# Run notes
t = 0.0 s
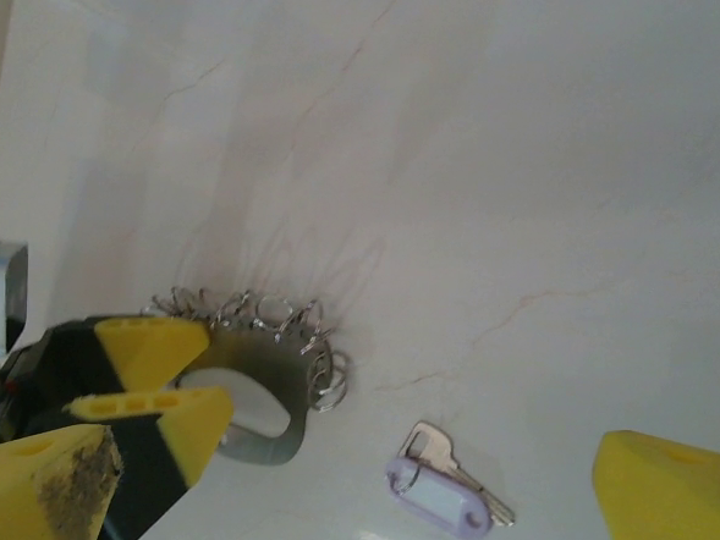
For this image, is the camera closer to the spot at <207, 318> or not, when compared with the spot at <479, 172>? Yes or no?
No.

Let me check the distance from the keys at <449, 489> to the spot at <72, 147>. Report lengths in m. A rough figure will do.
0.47

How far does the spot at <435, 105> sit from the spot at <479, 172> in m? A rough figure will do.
0.04

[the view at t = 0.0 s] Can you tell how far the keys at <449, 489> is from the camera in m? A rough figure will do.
0.20

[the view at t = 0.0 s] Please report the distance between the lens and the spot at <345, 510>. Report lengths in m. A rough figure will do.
0.23

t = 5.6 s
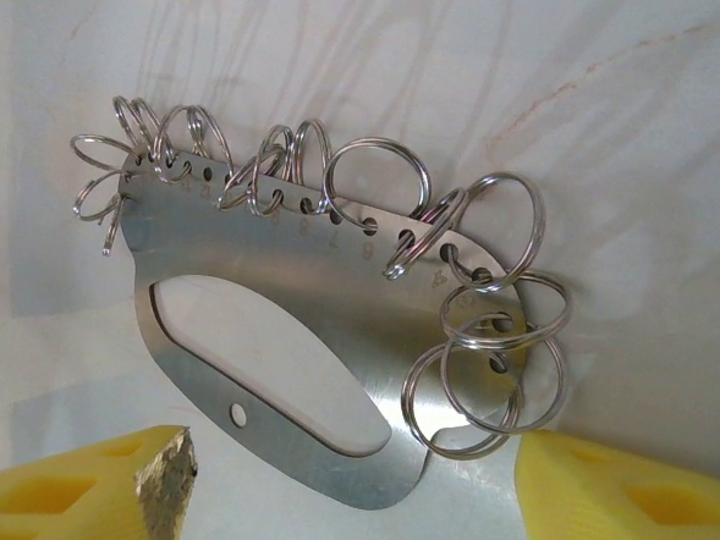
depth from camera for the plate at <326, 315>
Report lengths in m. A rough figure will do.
0.12

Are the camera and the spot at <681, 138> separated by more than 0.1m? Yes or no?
No.

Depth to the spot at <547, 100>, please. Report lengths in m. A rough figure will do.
0.09

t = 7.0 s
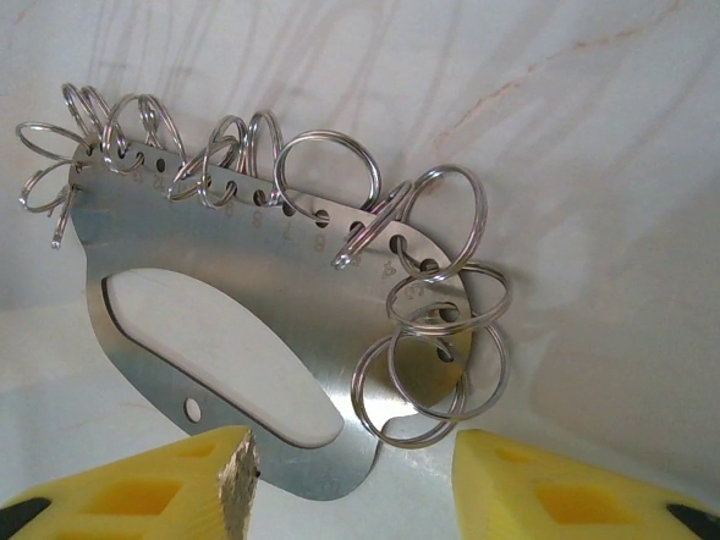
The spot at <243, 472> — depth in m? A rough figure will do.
0.09

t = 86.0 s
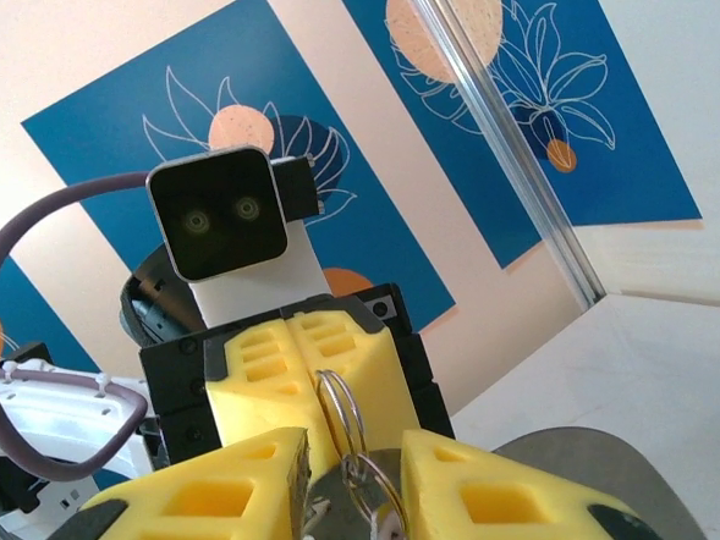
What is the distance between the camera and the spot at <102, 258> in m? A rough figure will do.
0.71

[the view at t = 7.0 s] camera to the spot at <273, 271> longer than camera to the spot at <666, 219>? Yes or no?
Yes.

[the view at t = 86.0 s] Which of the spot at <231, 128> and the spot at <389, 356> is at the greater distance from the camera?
spot at <231, 128>

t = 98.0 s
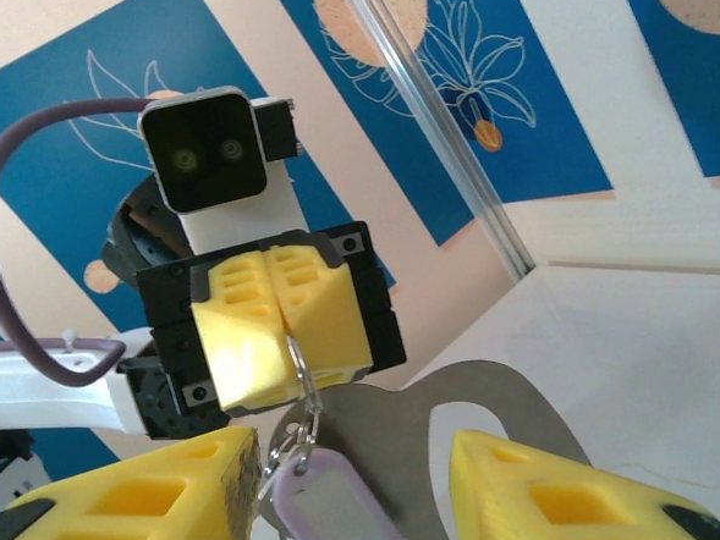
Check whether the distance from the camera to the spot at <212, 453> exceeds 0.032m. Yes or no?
Yes.

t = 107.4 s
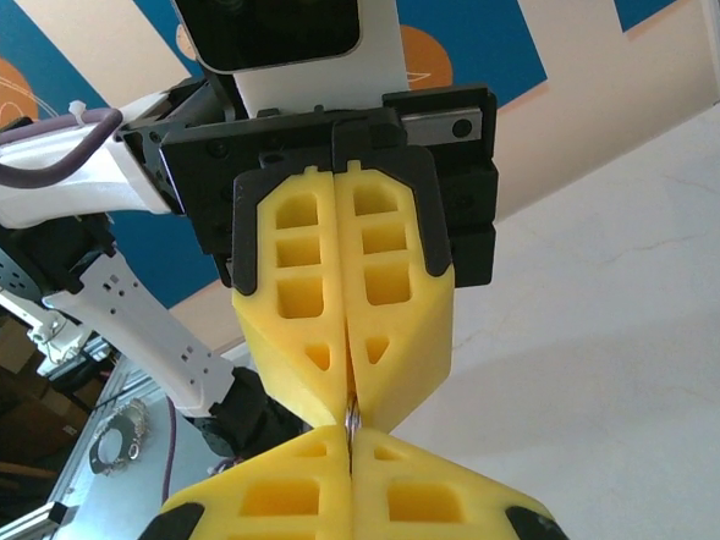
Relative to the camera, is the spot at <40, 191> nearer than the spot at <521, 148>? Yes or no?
Yes.

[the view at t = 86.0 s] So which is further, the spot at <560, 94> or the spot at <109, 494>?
spot at <560, 94>

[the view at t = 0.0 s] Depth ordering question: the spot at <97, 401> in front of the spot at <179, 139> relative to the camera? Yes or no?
Yes.

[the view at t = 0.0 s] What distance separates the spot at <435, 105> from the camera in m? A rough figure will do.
0.23

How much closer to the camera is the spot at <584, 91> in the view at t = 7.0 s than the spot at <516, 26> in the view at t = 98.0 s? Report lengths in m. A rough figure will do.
0.56

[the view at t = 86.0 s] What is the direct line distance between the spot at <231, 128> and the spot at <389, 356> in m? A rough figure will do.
0.71

